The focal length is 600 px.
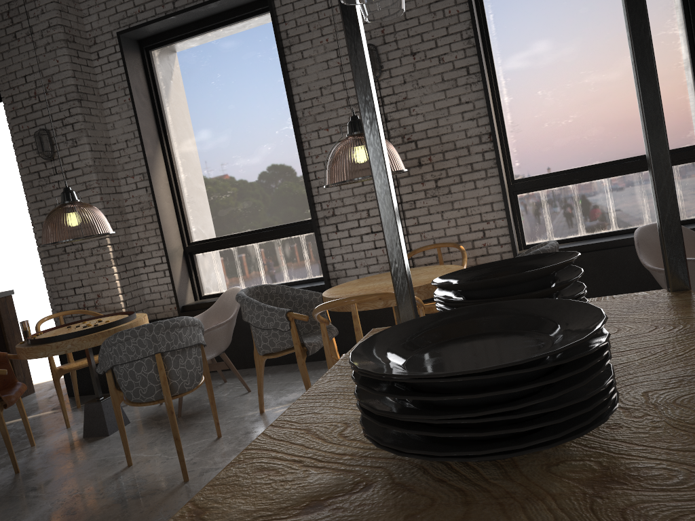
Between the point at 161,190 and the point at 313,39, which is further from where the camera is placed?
the point at 161,190

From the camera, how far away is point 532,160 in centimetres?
499

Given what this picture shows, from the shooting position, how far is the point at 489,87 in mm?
4887

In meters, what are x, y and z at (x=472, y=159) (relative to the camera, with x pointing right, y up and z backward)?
(1.00, 0.72, -4.85)

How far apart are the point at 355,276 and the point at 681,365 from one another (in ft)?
14.7

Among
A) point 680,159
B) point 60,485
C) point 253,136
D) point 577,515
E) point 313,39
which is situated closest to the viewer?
point 577,515

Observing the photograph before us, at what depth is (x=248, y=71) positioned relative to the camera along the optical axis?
568cm

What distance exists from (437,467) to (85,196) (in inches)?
223

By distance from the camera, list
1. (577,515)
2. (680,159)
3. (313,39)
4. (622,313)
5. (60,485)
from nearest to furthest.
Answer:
(577,515), (622,313), (60,485), (680,159), (313,39)

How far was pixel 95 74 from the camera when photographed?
5.87 metres

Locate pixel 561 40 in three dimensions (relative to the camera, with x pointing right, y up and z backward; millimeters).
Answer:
(1710, 1660, -4804)

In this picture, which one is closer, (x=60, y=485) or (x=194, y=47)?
(x=60, y=485)

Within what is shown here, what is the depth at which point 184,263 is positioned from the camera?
6.03 m

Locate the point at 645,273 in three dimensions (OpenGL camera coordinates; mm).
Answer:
(2239, -192, -4528)

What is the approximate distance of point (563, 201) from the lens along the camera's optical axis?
496cm

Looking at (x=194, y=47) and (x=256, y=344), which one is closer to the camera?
(x=256, y=344)

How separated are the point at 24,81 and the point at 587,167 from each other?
16.9ft

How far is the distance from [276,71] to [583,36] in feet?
8.72

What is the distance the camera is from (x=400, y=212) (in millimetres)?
5096

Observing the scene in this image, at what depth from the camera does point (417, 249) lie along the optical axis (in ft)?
16.0

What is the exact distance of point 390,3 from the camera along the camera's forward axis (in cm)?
110

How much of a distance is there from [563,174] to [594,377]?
4546 mm

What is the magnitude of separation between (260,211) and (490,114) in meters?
2.37
